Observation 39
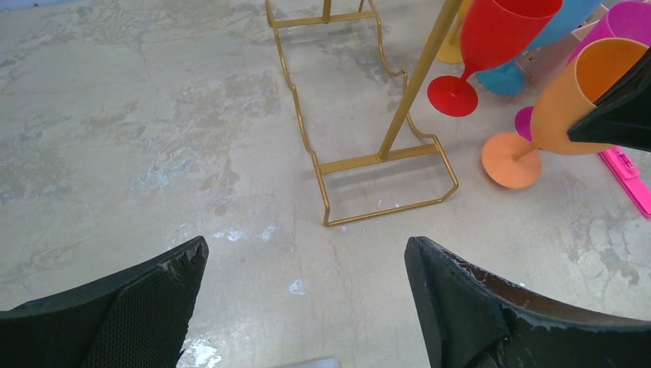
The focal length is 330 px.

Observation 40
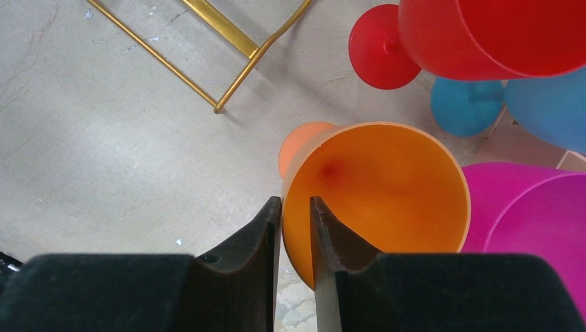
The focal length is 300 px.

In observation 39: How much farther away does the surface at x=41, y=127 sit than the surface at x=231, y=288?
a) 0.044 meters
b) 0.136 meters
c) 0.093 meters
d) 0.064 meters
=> d)
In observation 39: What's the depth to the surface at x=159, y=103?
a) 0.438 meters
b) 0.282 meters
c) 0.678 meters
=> a)
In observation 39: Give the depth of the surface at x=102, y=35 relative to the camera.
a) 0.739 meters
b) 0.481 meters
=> b)
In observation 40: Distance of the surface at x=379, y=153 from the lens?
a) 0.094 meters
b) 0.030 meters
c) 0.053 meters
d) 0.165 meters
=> d)
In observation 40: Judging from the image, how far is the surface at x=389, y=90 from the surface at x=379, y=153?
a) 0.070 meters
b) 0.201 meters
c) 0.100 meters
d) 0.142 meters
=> d)
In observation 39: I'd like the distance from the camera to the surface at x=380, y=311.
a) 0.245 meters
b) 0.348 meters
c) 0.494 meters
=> b)
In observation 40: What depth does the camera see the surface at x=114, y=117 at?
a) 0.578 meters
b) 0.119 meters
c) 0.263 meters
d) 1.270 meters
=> c)
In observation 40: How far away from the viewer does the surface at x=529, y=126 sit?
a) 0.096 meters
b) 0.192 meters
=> b)
